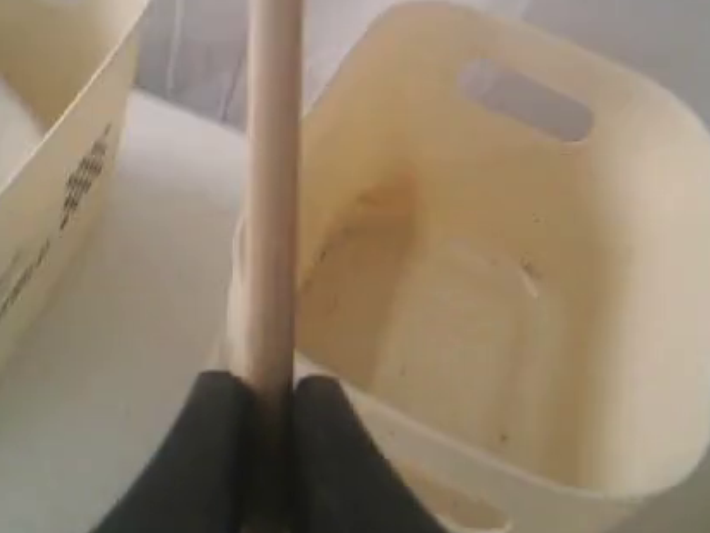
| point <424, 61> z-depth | 45.7 centimeters |
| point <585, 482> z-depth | 42.6 centimeters |
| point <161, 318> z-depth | 47.1 centimeters |
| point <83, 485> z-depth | 39.5 centimeters |
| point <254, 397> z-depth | 11.2 centimeters |
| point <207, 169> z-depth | 55.8 centimeters |
